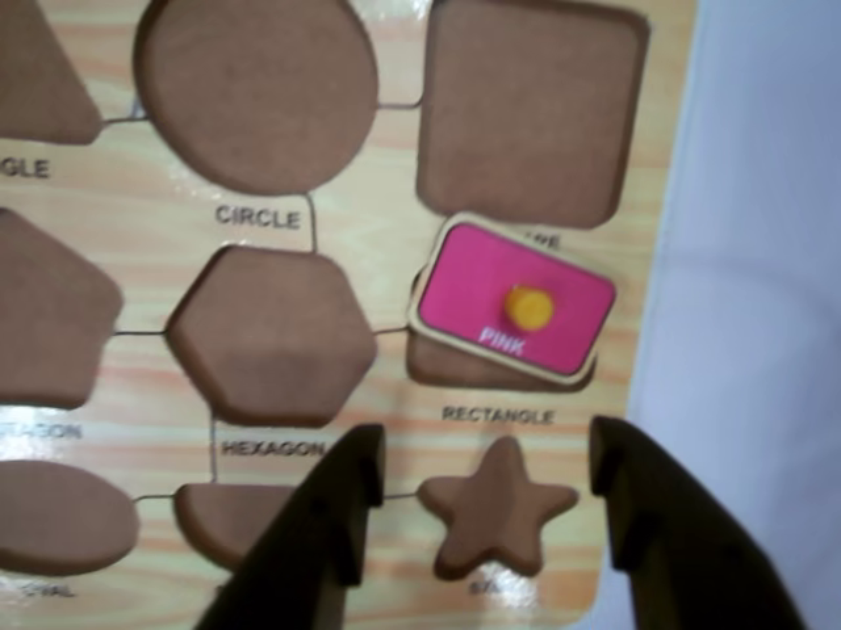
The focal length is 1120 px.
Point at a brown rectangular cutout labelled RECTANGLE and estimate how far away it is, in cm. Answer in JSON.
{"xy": [532, 88], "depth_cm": 35.9}
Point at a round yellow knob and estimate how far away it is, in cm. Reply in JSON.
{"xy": [530, 307], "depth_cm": 36.6}
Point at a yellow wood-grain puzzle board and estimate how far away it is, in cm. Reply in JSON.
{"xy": [121, 200], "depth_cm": 35.9}
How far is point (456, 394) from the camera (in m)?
0.40
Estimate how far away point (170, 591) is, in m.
0.42
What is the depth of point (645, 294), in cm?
39.0
